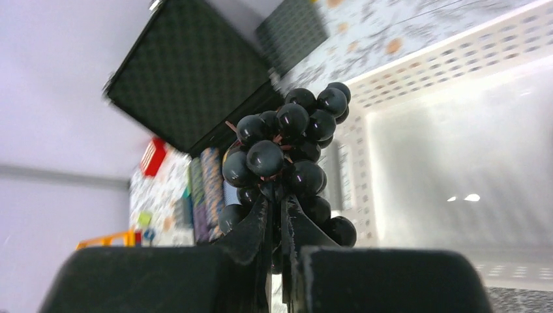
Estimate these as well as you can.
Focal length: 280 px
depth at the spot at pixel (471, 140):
295mm
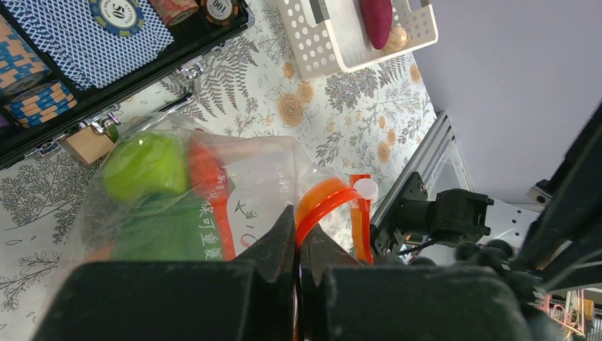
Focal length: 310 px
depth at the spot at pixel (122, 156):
234mm
